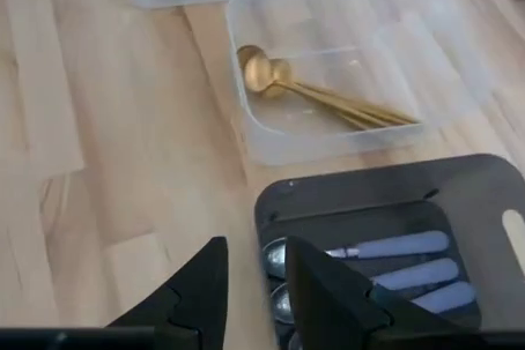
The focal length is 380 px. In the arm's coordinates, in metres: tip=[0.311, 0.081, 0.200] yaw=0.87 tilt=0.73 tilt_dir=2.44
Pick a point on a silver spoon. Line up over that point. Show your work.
Silver spoon: at (430, 241)
Where the gripper would land: (237, 303)
Error right in the image ≈ 0.170 m
Error up in the image ≈ 0.052 m
Image right, in the arm's axes = (cos(yaw), sin(yaw)) = (cos(0.87), sin(0.87)) = (0.645, 0.764)
Image up, in the arm's axes = (-sin(yaw), cos(yaw)) = (-0.764, 0.645)
Move = error right × image right + error up × image up = 0.170 × (0.645, 0.764) + 0.052 × (-0.764, 0.645) = (0.070, 0.163) m
Goal = tip + move = (0.311, 0.081) + (0.070, 0.163) = (0.381, 0.244) m
Length of the move = √(0.070² + 0.163²) = 0.177 m
Lined up before the move (within 0.02 m)? 0.177 ≥ 0.02, so no
